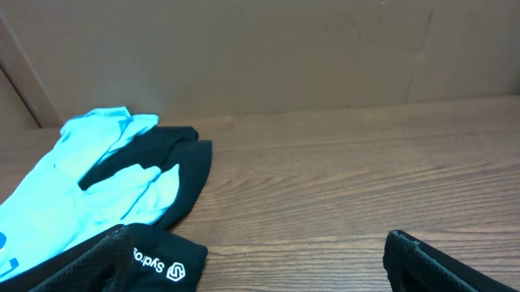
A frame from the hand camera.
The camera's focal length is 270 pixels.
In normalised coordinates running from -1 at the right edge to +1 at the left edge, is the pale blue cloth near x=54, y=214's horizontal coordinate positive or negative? positive
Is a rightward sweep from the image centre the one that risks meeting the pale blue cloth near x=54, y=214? no
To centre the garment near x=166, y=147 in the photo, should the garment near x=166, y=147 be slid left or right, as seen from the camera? right
